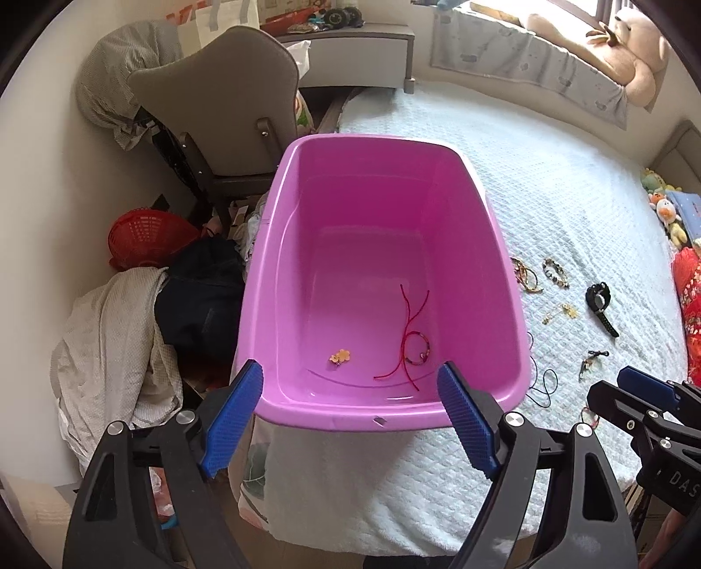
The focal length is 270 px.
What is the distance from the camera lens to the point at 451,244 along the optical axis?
1.218ft

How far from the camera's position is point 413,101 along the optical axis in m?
0.75

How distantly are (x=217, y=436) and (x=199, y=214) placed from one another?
1351 millimetres

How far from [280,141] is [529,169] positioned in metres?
0.71

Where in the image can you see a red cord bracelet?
[412, 342]

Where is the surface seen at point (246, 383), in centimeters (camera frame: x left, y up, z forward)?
(4.2, -3.7, 9.9)

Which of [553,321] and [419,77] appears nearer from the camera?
[553,321]

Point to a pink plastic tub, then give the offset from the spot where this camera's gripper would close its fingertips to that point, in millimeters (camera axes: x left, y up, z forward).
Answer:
(281, 245), offset (78, 88, 161)

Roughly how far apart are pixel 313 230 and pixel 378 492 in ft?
1.40

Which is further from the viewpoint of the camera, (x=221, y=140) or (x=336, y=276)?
(x=221, y=140)

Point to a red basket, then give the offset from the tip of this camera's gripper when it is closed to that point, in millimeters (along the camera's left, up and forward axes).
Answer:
(145, 237), offset (637, 209, 513)

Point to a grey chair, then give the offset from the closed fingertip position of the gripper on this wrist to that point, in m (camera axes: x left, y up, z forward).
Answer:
[228,101], offset (0.291, 0.493, 0.341)

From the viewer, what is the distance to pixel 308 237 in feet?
1.39

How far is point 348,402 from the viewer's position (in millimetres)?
357

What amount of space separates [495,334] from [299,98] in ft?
2.45

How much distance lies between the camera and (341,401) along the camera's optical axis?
1.175ft

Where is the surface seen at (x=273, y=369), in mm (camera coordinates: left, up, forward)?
(74, -74, 245)

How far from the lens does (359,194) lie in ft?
1.37

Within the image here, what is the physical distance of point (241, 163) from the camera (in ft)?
2.31

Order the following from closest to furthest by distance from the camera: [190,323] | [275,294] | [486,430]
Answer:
[486,430], [275,294], [190,323]

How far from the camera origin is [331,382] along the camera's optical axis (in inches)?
14.62
